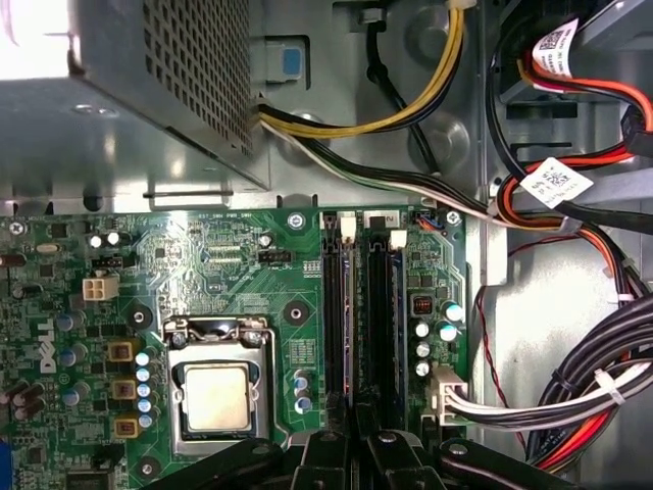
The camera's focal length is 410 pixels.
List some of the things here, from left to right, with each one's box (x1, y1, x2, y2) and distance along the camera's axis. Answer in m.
1. green computer motherboard: [0, 207, 467, 490]; 0.188 m
2. white power connector: [83, 276, 119, 301]; 0.180 m
3. black cable bundle: [297, 138, 487, 213]; 0.185 m
4. black cable bundle: [366, 21, 440, 173]; 0.195 m
5. white power connector: [430, 365, 468, 427]; 0.174 m
6. white cable tie: [487, 199, 499, 216]; 0.173 m
7. black cable bundle: [528, 294, 653, 463]; 0.138 m
8. white cable tie: [595, 369, 625, 405]; 0.137 m

